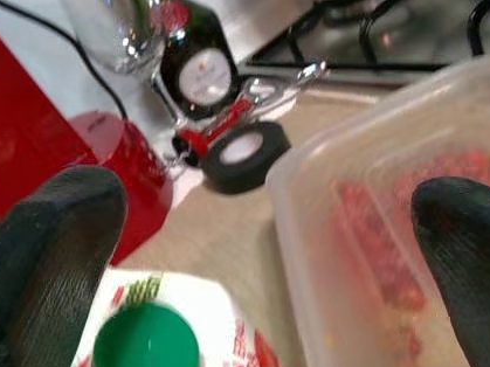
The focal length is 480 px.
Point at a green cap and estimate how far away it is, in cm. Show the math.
Location: (144, 358)
Edges: (91, 361), (199, 361)
Size in pixels = 199 − 91 = 108 px
True size ≈ 2.8 cm
Depth = focal length × true size ÷ size in pixels = 480 × 2.8 ÷ 108 = 12.4 cm
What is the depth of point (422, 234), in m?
0.096
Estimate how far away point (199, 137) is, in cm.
41.0
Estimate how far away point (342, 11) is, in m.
0.490
